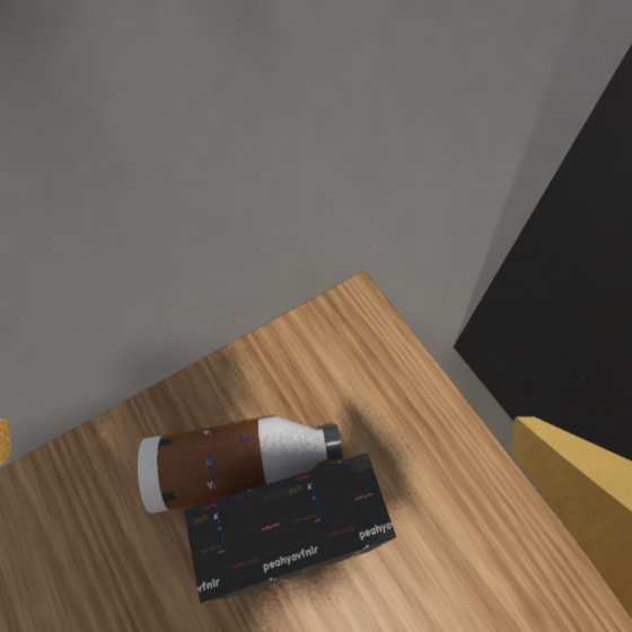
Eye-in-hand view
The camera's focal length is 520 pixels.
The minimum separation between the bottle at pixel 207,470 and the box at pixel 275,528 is 16 mm.
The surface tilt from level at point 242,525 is 0 degrees.
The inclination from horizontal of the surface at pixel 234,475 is 36 degrees.
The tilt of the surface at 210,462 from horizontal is 9 degrees.
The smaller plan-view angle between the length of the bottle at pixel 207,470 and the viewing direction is 80 degrees.
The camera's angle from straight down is 27 degrees.
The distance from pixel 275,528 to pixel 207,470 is 134 mm.
